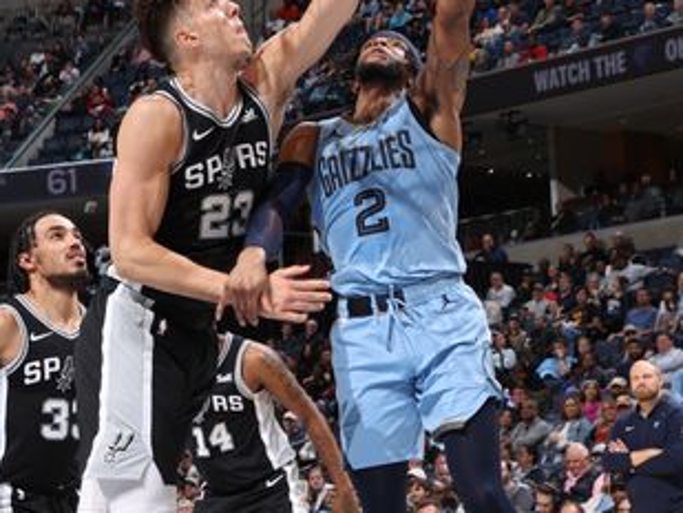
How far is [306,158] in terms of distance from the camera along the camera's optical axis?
7.00 m

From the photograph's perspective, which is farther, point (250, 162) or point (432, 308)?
point (432, 308)

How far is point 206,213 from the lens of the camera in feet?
18.7

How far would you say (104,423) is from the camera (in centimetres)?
556

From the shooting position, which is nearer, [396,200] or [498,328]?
[396,200]

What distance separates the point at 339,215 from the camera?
7.19 metres

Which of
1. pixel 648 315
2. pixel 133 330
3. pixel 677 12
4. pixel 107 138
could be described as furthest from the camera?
pixel 107 138

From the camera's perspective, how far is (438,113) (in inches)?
279

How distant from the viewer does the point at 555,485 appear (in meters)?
18.4

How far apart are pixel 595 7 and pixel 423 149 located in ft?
77.8

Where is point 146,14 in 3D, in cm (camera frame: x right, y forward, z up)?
(-59, 590, 74)

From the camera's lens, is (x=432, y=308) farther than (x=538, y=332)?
No

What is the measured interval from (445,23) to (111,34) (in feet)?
110

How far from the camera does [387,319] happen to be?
707 centimetres

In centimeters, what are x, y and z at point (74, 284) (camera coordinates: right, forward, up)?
(-110, 797, -11)

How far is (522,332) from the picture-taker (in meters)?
24.8

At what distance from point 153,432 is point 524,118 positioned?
2781 cm

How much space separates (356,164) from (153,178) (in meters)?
1.71

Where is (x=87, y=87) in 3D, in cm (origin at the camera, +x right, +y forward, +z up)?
(-500, 3804, 333)

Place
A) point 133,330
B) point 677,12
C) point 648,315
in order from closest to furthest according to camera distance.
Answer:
point 133,330
point 648,315
point 677,12

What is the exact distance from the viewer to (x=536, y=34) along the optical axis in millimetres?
30471

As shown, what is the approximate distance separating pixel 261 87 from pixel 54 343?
2.38 metres

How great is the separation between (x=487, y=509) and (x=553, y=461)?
1298 cm
